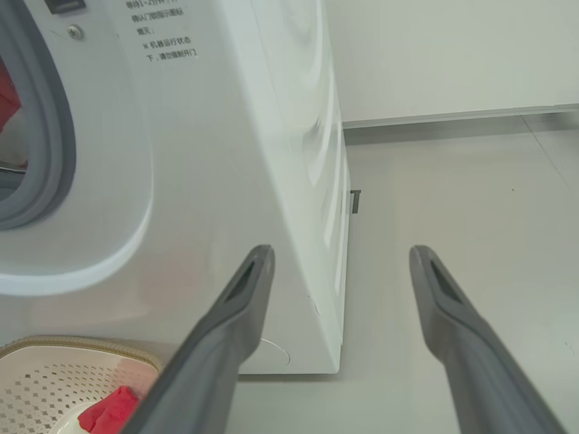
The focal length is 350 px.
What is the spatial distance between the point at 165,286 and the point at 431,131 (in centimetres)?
76.7

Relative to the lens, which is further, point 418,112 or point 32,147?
point 418,112

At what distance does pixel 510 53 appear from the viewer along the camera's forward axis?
2.164ft

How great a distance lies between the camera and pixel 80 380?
457mm

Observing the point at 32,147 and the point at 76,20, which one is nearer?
the point at 76,20

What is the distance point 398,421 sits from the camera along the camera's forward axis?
0.387 metres

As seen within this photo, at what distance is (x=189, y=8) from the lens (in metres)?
0.171

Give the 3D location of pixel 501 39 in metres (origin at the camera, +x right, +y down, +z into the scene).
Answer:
(0.418, -0.354, 0.646)

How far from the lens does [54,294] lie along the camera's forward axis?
368mm

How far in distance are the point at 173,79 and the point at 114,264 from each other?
7.82 inches

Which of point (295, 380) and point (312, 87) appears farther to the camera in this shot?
point (295, 380)

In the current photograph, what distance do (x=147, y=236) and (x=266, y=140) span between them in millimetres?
135

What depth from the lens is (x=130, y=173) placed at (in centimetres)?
26.8

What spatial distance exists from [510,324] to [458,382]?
1.560ft

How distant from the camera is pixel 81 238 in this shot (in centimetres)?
33.1

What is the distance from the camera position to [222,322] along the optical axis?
0.074 m

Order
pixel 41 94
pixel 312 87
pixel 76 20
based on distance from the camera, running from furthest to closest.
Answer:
pixel 312 87
pixel 41 94
pixel 76 20

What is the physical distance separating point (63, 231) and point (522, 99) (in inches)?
33.75

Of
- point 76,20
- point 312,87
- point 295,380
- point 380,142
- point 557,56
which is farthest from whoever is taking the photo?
point 380,142

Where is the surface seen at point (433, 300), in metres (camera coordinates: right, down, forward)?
(0.034, 0.020, 0.078)

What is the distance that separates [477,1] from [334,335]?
653 mm

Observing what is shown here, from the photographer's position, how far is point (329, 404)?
1.379ft

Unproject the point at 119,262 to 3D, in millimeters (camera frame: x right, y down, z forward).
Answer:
(-149, 41, 322)
